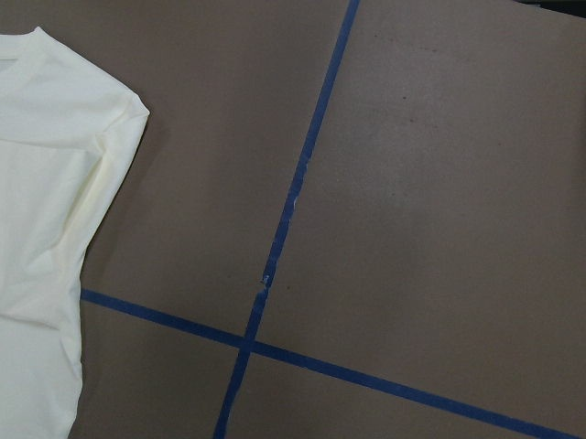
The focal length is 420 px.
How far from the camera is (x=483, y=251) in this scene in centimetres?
38.4

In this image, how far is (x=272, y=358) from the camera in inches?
14.49

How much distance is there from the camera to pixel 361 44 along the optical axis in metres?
0.43

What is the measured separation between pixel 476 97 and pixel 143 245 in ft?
1.15

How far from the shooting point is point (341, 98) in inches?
16.39

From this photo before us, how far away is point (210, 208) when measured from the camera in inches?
15.58

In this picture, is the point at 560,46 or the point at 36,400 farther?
the point at 560,46

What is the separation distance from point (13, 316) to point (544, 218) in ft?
1.61

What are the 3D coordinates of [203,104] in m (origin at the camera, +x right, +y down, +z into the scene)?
(-0.089, -0.112, 0.417)

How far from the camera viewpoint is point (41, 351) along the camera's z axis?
371 millimetres

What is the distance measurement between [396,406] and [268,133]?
27.2cm

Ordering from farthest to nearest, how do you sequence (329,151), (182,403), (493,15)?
(493,15) > (329,151) > (182,403)

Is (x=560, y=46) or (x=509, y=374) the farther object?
(x=560, y=46)

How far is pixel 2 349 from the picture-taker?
1.221ft

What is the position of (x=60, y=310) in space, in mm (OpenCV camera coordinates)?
(-208, 83, 378)

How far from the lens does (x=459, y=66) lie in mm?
421

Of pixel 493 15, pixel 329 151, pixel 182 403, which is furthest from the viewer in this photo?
pixel 493 15

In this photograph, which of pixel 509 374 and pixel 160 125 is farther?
pixel 160 125

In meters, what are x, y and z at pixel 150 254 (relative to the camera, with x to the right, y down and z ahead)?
(-0.131, 0.034, 0.388)

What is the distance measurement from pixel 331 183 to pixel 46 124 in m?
0.29

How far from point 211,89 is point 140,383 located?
11.08 inches

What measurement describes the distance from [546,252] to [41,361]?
459mm

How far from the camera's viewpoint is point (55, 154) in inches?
16.07
